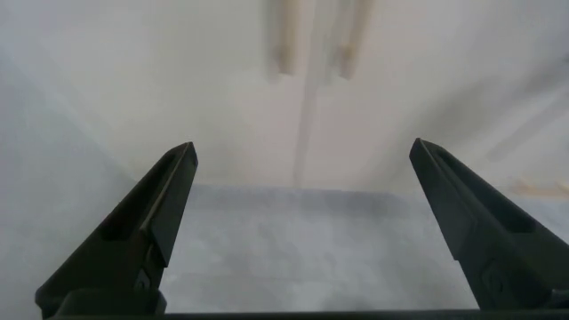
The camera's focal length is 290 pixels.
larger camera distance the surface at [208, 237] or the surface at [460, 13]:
The surface at [208, 237]
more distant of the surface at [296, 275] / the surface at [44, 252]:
The surface at [296, 275]
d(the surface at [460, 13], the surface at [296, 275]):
0.700 m
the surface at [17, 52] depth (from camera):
0.397 m
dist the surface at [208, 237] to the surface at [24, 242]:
0.446 m
